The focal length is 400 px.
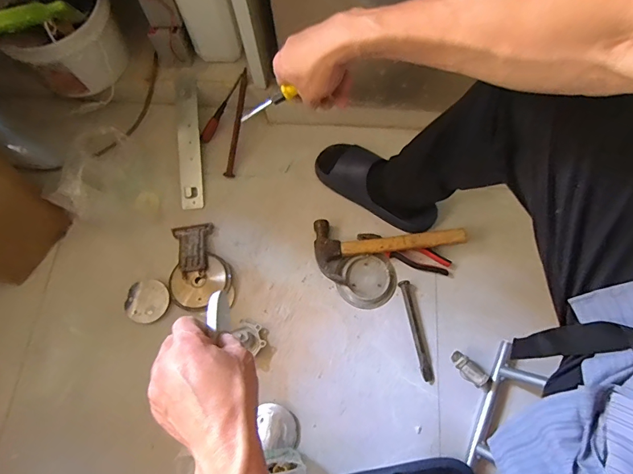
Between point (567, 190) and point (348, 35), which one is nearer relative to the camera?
point (348, 35)

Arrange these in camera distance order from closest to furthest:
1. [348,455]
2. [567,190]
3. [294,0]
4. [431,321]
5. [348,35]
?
1. [348,35]
2. [567,190]
3. [294,0]
4. [348,455]
5. [431,321]

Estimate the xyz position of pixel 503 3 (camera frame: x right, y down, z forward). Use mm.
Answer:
(138, -173, 295)

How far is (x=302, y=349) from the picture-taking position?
775 mm

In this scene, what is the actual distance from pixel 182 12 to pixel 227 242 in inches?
18.33

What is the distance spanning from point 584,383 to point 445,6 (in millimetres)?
352

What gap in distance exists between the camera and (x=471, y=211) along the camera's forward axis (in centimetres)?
79.4

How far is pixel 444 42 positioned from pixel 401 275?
54.1 centimetres

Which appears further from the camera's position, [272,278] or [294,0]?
[272,278]

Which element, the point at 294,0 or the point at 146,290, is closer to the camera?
the point at 294,0

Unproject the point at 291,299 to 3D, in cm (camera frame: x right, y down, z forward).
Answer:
(-5.0, 12.7, 80.8)

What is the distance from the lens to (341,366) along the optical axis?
0.763m

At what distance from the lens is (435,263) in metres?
0.812

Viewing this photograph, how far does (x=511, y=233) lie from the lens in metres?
0.788

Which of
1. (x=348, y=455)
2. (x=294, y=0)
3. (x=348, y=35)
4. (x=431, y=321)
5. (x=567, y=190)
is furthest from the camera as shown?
(x=431, y=321)

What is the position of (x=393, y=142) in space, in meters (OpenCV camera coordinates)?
(0.178, -0.216, 0.919)

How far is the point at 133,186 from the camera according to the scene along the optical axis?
2.824 feet

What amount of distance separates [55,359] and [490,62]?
3.078 ft

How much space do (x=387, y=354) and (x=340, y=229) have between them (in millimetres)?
269

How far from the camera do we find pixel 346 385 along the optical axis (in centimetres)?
75.1

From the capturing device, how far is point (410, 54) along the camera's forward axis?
35.9cm

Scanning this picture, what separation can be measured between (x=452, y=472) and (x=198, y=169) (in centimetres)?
75.6

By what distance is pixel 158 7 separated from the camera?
0.781 meters
